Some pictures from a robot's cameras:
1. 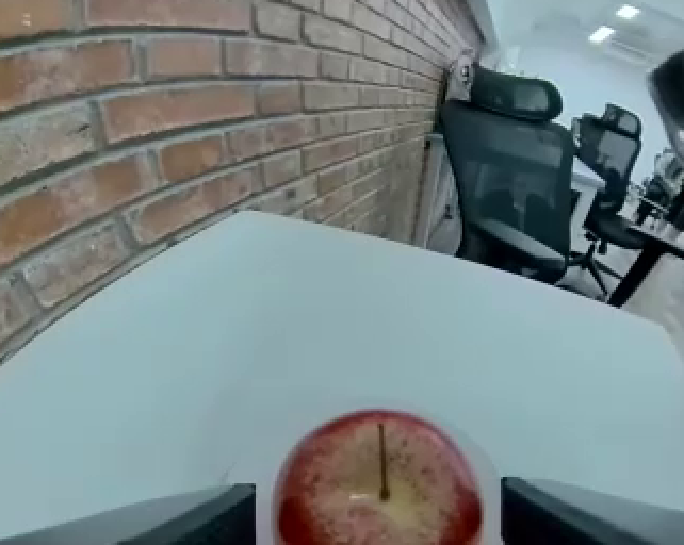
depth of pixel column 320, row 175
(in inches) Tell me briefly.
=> That's 26.7 inches.
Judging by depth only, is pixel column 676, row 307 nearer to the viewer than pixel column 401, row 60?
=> no
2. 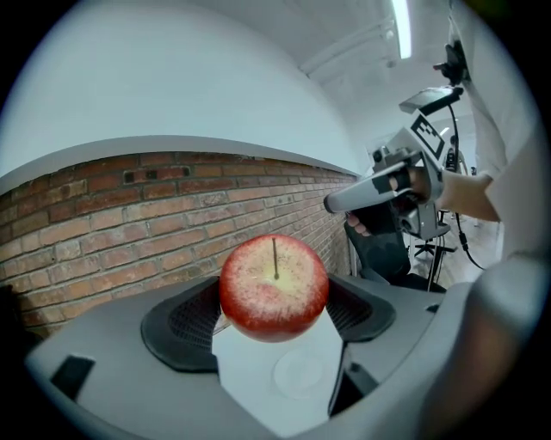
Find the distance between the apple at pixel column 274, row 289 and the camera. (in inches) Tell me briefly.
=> The apple at pixel column 274, row 289 sits about 2.5 inches away.
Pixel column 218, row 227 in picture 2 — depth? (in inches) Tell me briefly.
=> Roughly 18.0 inches.
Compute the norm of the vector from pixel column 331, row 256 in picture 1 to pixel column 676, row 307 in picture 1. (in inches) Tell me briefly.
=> My estimate is 103.1 inches.
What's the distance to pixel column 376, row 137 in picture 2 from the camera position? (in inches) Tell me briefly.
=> Roughly 82.6 inches.
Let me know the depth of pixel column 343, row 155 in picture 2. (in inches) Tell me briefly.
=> Somewhere near 55.9 inches.
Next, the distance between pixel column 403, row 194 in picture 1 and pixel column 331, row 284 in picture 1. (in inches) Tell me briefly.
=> approx 41.7 inches
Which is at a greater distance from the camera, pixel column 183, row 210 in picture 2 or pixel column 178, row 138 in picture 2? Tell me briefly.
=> pixel column 183, row 210 in picture 2
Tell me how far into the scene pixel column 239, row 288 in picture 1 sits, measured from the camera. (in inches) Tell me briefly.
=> Depth: 12.2 inches.
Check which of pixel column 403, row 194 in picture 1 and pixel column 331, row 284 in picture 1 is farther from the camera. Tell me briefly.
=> Pixel column 403, row 194 in picture 1 is further away.
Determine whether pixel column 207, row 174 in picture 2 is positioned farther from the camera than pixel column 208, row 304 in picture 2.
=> yes
